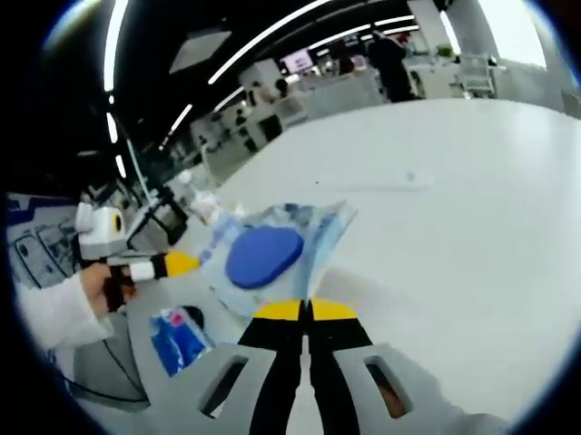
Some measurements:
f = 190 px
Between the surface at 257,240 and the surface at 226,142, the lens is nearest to the surface at 257,240.
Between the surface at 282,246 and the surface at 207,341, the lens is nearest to the surface at 282,246.
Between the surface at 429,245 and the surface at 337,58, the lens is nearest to the surface at 429,245.
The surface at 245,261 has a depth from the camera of 0.183 m.
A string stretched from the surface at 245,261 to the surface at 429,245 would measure 0.209 m.
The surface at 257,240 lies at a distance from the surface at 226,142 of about 4.900 m.
